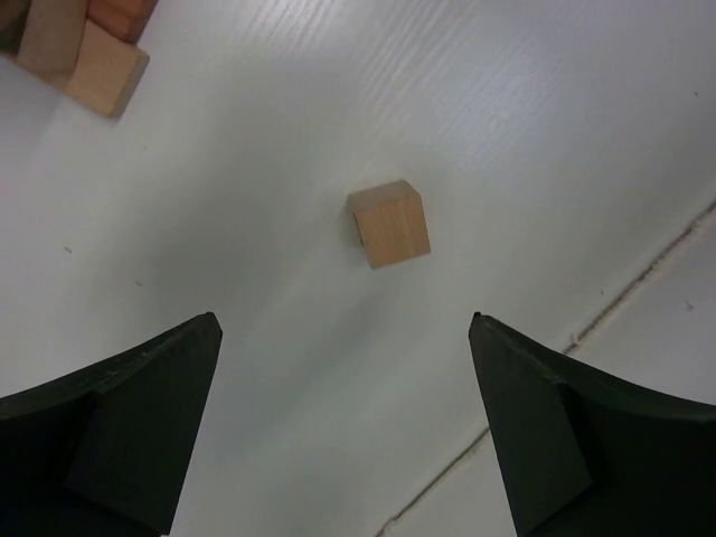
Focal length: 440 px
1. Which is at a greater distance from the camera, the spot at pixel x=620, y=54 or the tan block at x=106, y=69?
The spot at pixel x=620, y=54.
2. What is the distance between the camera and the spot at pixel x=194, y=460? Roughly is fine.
About 27 cm.
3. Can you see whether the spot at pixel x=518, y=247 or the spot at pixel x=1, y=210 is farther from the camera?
The spot at pixel x=518, y=247.
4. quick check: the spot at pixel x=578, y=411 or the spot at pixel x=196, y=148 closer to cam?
The spot at pixel x=578, y=411.
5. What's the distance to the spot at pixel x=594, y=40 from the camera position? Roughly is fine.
About 20 cm.
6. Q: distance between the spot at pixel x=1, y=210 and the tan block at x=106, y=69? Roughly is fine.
About 9 cm.
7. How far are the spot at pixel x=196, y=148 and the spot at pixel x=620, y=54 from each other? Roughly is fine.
About 21 cm.
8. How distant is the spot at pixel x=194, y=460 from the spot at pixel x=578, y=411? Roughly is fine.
About 26 cm.
